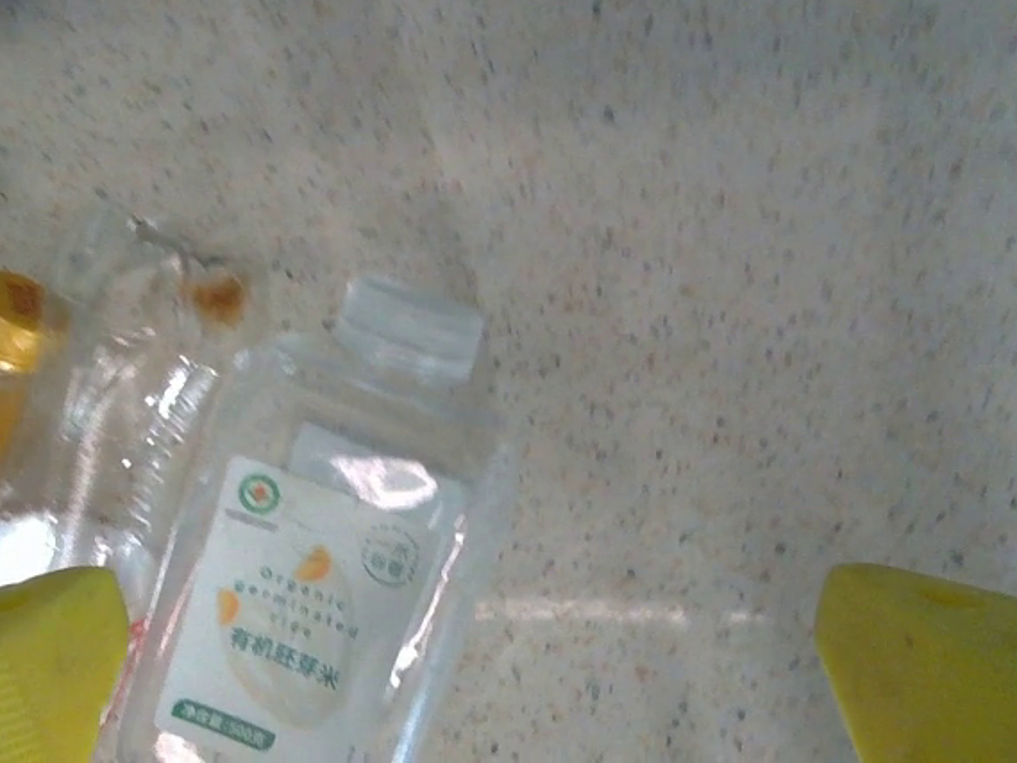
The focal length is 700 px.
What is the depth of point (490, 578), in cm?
23.3
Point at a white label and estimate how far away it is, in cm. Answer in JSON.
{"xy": [310, 576], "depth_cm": 18.8}
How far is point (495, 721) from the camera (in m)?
0.239
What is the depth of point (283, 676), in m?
0.192
